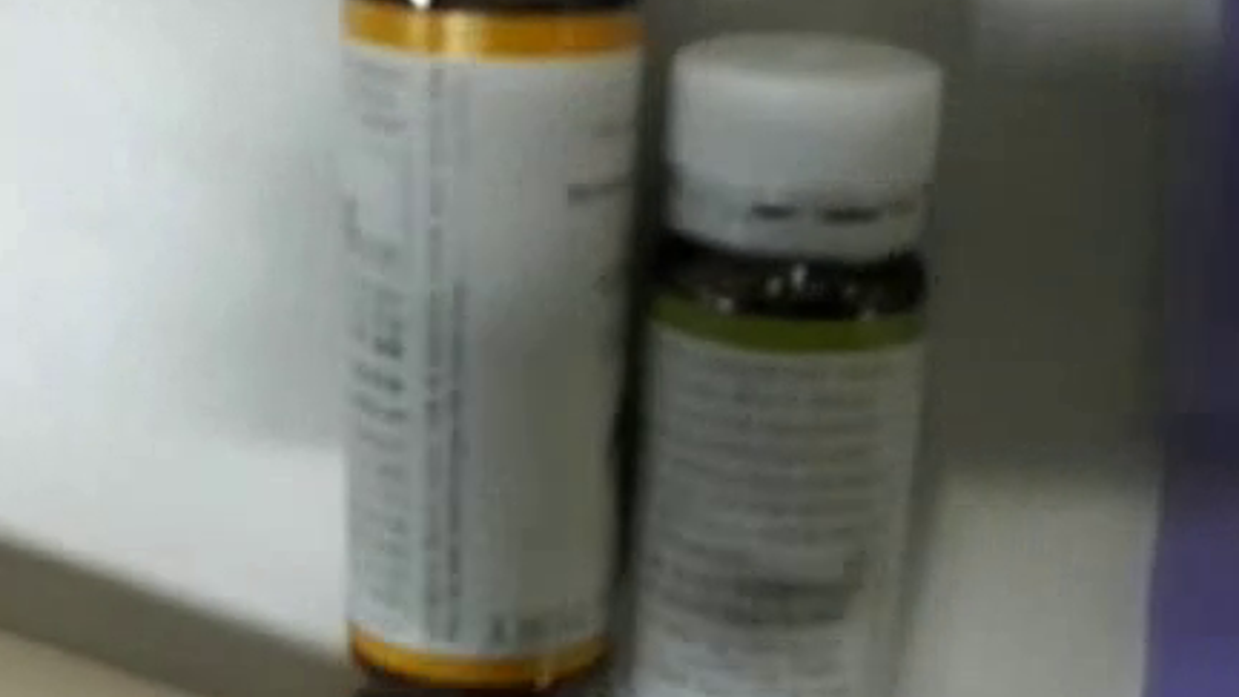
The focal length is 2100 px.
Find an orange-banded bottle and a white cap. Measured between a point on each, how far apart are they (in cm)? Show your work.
Orange-banded bottle: pixel (491, 15), depth ≈ 15.8 cm
White cap: pixel (798, 107), depth ≈ 16.5 cm
Difference in the image plane ≈ 2.4 cm
Depth difference = 16.5 - 15.8 = 0.7 cm
Distance = √(difference in the image plane² + depth difference²) = √(2.4² + 0.7²) = 2.5 cm
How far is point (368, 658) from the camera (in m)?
0.188
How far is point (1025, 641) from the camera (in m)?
0.204
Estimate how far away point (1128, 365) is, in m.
0.193
